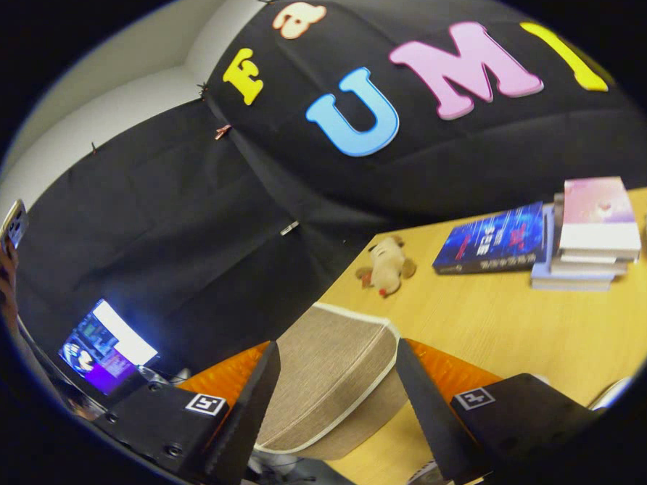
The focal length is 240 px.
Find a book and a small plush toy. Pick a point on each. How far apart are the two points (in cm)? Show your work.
Book: at (492, 244), depth ≈ 43.9 cm
Small plush toy: at (392, 267), depth ≈ 62.3 cm
Gap in the image plane ≈ 20.1 cm
Depth gap = 62.3 - 43.9 = 18.4 cm
Total distance = √(gap in the image plane² + depth gap²) = √(20.1² + 18.4²) = 27.3 cm
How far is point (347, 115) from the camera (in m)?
0.704
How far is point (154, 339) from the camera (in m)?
0.732
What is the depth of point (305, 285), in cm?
116.0
